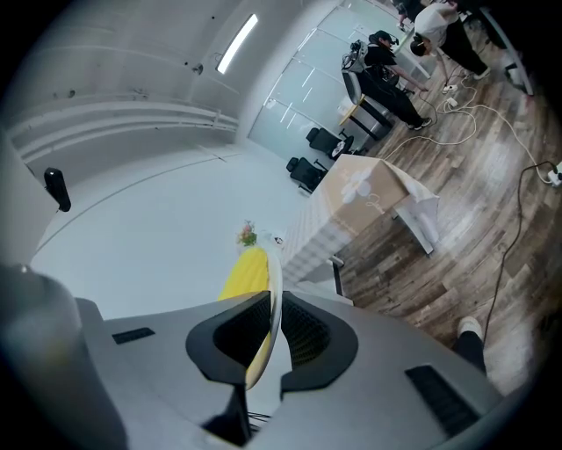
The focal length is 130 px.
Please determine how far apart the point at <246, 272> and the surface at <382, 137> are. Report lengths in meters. 3.05
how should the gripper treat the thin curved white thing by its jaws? close on it gently and keep it steady, so it doesn't bend or slip.
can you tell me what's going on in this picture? a tilted fisheye view from a gripper shows a thin, curved white item by its jaws, with a cloth-covered table, office chairs and a couple of people in the room beyond.
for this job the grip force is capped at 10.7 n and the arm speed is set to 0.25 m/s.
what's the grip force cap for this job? 10.7 n
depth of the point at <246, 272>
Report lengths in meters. 0.13
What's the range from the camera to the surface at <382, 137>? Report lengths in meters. 1.79
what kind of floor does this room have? it's a wood-look plank floor in brownish grey tones.
